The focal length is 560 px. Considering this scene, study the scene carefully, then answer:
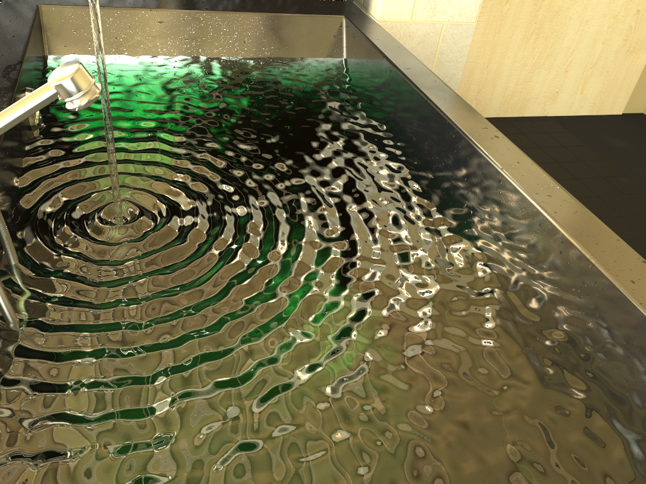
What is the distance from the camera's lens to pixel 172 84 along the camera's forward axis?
4.85 feet

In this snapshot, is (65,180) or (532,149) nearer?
(65,180)

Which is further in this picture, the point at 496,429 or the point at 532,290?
the point at 532,290

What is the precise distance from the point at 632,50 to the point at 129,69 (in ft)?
9.48

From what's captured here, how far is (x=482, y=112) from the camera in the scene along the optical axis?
10.3ft

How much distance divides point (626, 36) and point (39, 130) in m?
3.12

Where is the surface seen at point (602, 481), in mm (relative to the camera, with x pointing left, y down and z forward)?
(-350, 311, 701)

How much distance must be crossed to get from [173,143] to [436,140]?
600mm

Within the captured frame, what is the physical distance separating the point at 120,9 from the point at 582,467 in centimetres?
156

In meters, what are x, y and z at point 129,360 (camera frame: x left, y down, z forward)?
(0.26, 0.17, 0.75)

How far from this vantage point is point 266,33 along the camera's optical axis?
172 cm

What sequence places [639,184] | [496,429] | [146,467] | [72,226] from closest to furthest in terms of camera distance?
[146,467], [496,429], [72,226], [639,184]

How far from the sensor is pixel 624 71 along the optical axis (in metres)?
3.26

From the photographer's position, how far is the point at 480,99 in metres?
3.08

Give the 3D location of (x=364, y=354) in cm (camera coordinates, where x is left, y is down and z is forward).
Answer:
(-6, 18, 81)

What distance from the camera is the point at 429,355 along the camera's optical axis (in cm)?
83

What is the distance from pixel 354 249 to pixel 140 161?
0.50 m

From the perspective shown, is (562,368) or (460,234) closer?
(562,368)

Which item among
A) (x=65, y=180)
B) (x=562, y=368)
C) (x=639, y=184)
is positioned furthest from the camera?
(x=639, y=184)

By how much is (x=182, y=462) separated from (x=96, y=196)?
0.57m

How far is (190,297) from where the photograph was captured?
34.1 inches

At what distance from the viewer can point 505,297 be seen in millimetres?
958

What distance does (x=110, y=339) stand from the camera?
780mm
